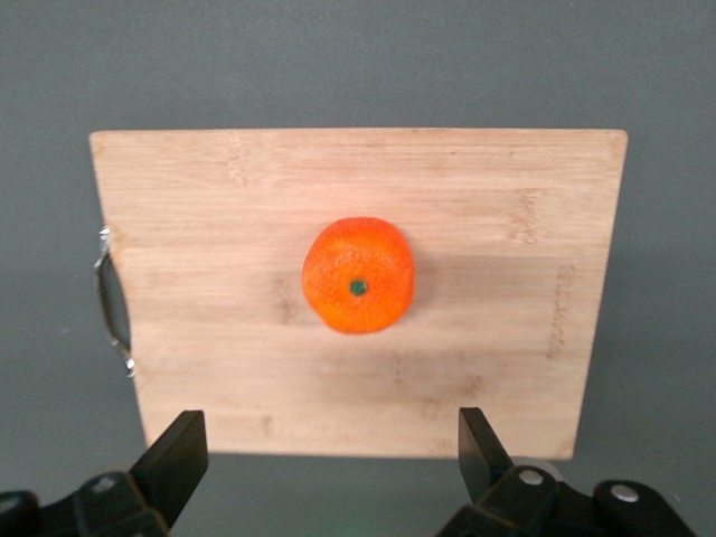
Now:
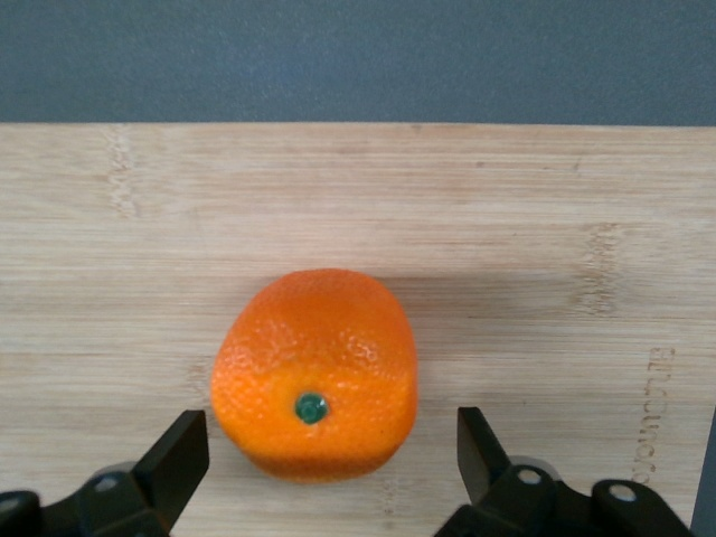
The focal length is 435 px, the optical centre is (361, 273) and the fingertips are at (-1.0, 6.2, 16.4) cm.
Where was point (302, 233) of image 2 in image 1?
[345, 195]
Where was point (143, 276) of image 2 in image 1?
[247, 223]
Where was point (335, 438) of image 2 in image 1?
[370, 303]
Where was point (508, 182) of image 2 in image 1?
[470, 164]
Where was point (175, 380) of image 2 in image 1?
[264, 289]
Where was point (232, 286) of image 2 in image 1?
[301, 229]
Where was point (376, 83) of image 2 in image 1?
[390, 101]
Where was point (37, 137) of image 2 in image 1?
[185, 138]
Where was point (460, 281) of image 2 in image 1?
[441, 224]
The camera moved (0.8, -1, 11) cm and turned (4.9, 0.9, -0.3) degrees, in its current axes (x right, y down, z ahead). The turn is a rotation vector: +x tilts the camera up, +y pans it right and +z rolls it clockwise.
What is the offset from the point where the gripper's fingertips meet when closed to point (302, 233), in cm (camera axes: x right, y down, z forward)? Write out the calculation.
Match in image 1: (345, 195)
Lens distortion: small
Corrected for the turn = (345, 195) rotated by (-4.9, -0.9, 0.3) degrees = (339, 233)
Disparity in x = 339 - 302 = 37 px
Pixels from centre = 339 - 361 = -22 px
Depth = (focal length · move right - pixels from centre · move ahead) / disparity = (435 · 0.8 - (-22) · 11) / 37 = (348 - (-242)) / 37 = 590 / 37 = 15.9 cm
Right of the camera = (x - centre x) · depth / focal length = (302 - 361) · 15.9 / 435 = -2.2 cm
Down from the camera = (y - centre y) · depth / focal length = (233 - 273) · 15.9 / 435 = -1.5 cm
From the fingertips = (right, down, depth) - fingertips = (-2.2, -1.5, 15.9) - (-1.0, 6.2, 16.4) = (-1.2, -7.7, -0.5) cm
Between the fingers? no
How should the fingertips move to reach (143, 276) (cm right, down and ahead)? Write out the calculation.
Match in image 1: (247, 223)
Lens distortion: small
Corrected for the turn = (247, 223) rotated by (-4.9, -0.9, 0.3) degrees = (241, 260)
Disparity in x = 241 - 143 = 98 px
Pixels from centre = 241 - 361 = -120 px
Depth = (focal length · move right - pixels from centre · move ahead) / disparity = (435 · 0.8 - (-120) · 11) / 98 = (348 - (-1320)) / 98 = 1668 / 98 = 17.0 cm
Right of the camera = (x - centre x) · depth / focal length = (143 - 361) · 17.0 / 435 = -8.5 cm
Down from the camera = (y - centre y) · depth / focal length = (276 - 273) · 17.0 / 435 = 0.1 cm
From the fingertips = (right, down, depth) - fingertips = (-8.5, 0.1, 17.0) - (-1.0, 6.2, 16.4) = (-7.5, -6.1, 0.6) cm
Between the fingers? no
